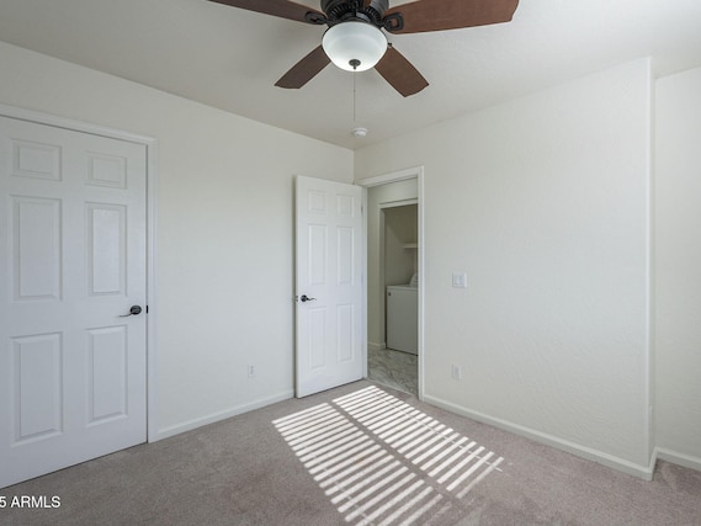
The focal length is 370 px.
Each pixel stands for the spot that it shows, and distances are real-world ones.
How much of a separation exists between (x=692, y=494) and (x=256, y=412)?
289cm

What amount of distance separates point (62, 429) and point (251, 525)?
1406 mm

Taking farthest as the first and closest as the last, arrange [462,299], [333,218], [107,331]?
[333,218], [462,299], [107,331]

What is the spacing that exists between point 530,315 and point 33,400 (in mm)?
3188

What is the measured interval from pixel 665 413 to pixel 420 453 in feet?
5.22

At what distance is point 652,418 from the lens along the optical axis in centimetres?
226

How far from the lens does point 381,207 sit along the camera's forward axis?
16.7 ft

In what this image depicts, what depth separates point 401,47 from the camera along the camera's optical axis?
2039 mm

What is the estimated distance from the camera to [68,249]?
234 centimetres

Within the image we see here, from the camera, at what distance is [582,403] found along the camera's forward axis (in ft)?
7.68

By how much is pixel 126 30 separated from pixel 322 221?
1986 millimetres

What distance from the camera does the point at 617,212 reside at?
2.20 m

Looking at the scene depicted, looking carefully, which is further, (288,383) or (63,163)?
(288,383)

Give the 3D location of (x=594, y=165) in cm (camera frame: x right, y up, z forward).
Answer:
(156, 62, 229)

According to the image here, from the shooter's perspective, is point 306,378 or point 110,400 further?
point 306,378

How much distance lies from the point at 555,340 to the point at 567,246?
0.64 meters

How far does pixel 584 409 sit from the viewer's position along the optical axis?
2329 millimetres

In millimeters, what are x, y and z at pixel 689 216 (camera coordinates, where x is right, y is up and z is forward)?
(2091, 289, 2187)

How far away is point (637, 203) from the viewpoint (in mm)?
2121

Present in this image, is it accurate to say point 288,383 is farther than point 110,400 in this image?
Yes

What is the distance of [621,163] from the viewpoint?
7.15 feet

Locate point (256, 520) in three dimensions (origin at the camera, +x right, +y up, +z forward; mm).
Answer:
(-455, -1262, 1829)

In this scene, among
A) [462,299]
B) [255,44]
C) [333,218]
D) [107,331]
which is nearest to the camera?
[255,44]
